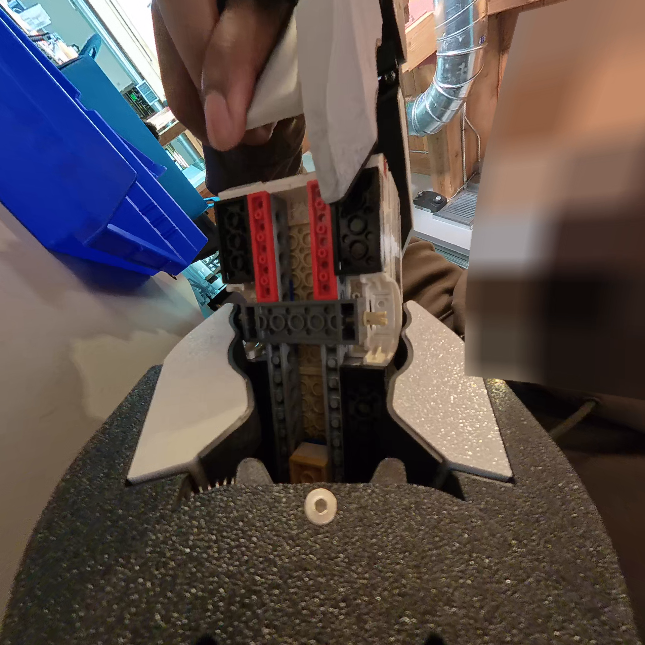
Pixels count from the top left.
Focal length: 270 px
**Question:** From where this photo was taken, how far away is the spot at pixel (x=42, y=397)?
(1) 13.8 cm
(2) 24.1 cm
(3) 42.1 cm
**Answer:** (1)

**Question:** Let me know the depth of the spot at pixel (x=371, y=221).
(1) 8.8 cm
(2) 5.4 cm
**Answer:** (1)

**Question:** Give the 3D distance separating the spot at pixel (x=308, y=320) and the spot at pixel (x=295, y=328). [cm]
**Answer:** 0.7 cm

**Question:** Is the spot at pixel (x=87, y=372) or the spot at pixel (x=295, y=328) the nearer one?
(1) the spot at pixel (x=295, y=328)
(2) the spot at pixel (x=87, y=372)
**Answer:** (1)

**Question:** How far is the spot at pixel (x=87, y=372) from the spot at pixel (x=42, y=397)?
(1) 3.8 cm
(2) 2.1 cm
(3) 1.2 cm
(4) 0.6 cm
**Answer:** (1)

